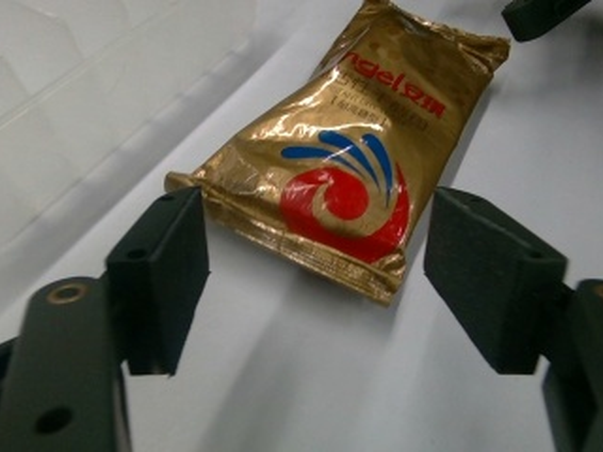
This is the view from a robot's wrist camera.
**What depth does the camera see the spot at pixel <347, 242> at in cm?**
It's 14.8 cm away.

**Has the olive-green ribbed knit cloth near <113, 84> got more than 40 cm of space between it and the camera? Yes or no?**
I can't tell, because I don't see any olive-green ribbed knit cloth.

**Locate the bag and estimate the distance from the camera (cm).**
<360, 153>, 16.6 cm

